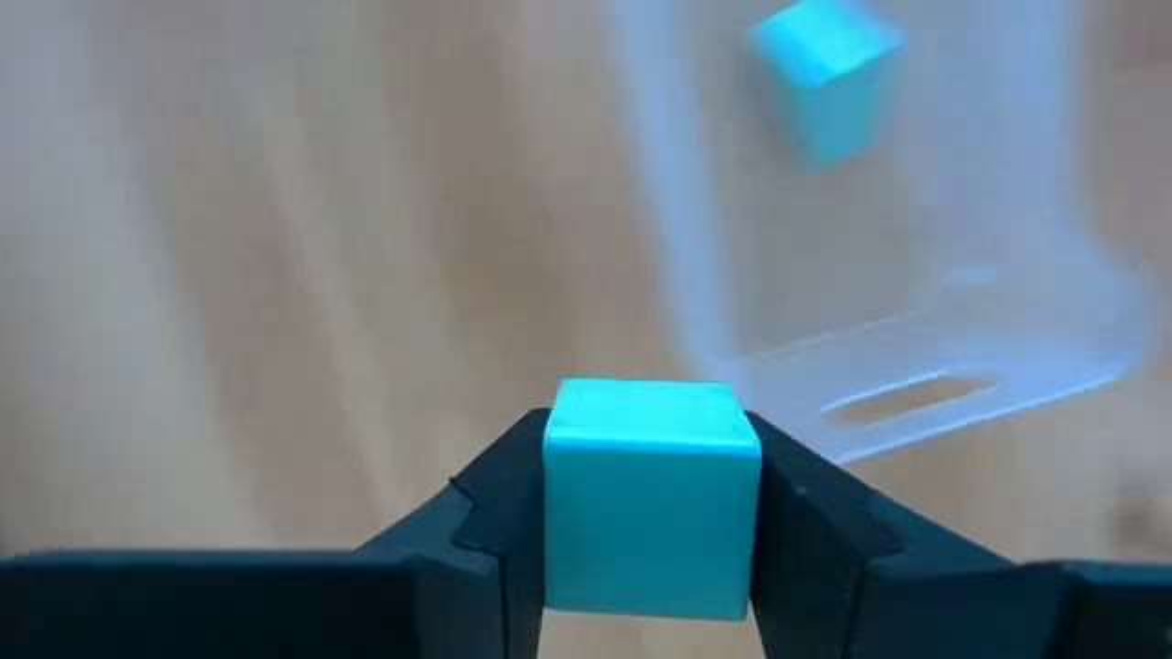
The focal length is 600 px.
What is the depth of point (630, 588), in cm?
8.5
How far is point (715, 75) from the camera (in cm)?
23.0
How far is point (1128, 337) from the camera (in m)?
0.271
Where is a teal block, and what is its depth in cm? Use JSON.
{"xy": [652, 445], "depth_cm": 8.1}
